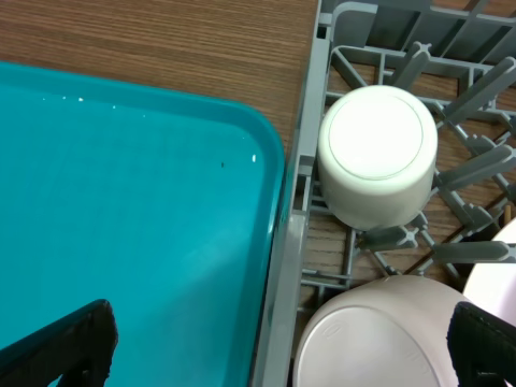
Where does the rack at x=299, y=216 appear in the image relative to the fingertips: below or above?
Above.
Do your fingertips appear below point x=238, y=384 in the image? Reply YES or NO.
NO.
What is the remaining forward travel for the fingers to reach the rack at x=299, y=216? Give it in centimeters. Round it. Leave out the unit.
7
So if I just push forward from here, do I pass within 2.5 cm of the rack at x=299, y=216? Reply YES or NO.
YES.
